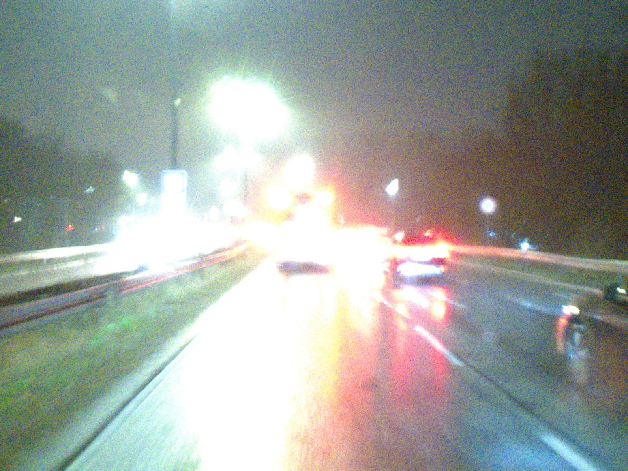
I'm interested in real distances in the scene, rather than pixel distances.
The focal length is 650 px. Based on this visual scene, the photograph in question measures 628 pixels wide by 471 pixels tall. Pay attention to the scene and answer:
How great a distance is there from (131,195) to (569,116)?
24.4 meters

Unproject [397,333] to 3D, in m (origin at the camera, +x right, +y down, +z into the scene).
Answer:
(1.34, 1.49, 10.47)

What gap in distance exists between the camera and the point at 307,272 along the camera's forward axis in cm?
2699

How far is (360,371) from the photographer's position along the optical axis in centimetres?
754

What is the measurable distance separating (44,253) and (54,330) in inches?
1318

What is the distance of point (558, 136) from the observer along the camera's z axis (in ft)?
114

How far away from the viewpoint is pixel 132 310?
37.4ft

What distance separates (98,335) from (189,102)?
931 cm

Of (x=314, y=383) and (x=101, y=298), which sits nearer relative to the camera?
(x=314, y=383)

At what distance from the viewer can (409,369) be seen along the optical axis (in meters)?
7.66

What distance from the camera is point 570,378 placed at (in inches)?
273

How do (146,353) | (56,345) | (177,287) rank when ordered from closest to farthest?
(56,345), (146,353), (177,287)

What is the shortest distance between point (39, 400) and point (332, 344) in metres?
4.33

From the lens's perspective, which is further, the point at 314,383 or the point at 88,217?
the point at 88,217

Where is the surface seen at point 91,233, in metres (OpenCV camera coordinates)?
(-19.29, -0.14, 57.26)

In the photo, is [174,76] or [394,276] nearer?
[174,76]

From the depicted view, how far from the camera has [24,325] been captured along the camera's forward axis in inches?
281

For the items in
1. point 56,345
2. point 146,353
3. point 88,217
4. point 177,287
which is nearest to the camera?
point 56,345

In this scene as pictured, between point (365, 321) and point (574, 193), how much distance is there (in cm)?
2442

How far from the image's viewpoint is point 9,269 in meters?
30.5

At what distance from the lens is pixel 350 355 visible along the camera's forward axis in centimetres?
854

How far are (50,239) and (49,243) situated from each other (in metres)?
0.34

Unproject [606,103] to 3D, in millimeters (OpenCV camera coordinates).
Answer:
(15499, -6649, 34367)
